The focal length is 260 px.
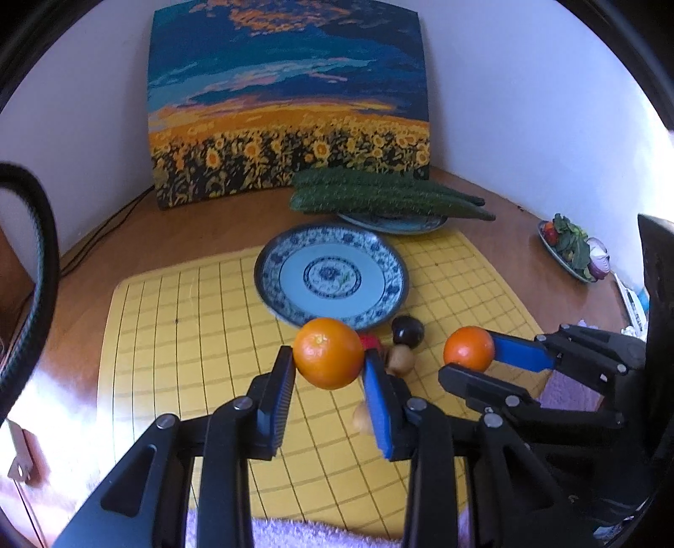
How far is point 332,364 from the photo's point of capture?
0.334 feet

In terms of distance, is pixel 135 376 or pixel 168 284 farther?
pixel 168 284

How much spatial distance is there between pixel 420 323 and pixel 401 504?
5.68 inches

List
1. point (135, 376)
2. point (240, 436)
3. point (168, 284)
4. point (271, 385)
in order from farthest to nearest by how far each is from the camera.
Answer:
point (168, 284), point (135, 376), point (271, 385), point (240, 436)

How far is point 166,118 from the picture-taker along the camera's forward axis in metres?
0.28

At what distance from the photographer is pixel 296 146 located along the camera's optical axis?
1.198 feet

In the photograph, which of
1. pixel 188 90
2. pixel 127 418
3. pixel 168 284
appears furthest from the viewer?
pixel 188 90

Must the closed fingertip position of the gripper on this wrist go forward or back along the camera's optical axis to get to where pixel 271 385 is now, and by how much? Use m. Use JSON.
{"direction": "back", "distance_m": 0.042}

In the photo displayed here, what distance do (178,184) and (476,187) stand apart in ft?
1.96

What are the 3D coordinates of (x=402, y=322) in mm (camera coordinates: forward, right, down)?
(201, 62, 28)

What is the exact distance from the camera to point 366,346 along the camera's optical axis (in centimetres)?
17.6

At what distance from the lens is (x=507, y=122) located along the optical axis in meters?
0.35

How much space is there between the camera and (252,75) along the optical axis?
0.940 feet

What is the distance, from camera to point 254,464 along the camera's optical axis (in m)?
0.14

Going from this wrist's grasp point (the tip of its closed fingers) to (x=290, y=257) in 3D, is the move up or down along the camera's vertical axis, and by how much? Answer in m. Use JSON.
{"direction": "up", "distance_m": 0.066}

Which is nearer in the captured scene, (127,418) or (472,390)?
(472,390)

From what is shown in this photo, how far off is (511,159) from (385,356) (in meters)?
0.53

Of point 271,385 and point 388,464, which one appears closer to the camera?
point 271,385

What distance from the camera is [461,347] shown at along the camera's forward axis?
0.408 ft

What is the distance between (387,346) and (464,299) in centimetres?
11.4

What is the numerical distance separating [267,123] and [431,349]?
0.38 m

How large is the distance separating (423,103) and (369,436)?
20.74 inches

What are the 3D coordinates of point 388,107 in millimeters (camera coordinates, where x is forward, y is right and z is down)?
(365, 111, -318)

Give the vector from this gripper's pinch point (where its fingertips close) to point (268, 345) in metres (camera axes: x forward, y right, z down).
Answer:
(0.076, -0.047, 0.013)

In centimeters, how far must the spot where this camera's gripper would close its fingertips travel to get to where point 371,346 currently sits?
5.7

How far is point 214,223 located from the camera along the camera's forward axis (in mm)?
324

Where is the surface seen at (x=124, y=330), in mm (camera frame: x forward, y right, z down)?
(199, -202, 43)
